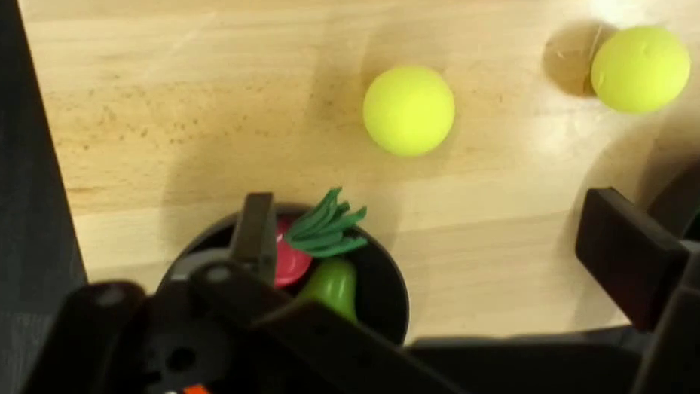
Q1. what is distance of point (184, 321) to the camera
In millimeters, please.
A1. 103 mm, roughly.

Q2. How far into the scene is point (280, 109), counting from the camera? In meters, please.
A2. It's about 0.375 m away.

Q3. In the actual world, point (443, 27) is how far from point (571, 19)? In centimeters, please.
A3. It comes to 9.2 cm.

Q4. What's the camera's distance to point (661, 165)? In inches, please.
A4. About 16.9 in.

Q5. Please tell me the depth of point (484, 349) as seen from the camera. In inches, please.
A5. It's 3.6 in away.

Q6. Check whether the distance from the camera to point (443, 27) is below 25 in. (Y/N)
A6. Y

